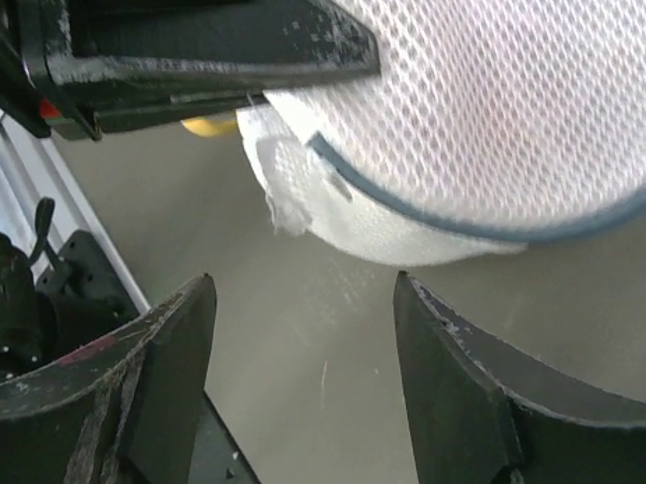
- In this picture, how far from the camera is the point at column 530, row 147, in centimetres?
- 16.1 centimetres
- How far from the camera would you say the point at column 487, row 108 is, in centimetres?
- 15.5 centimetres
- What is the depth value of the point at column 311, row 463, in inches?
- 12.4 inches
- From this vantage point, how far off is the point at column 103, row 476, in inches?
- 2.8 inches
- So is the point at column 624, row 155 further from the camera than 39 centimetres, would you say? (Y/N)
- N
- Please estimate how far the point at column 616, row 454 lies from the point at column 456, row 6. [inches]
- 5.4 inches
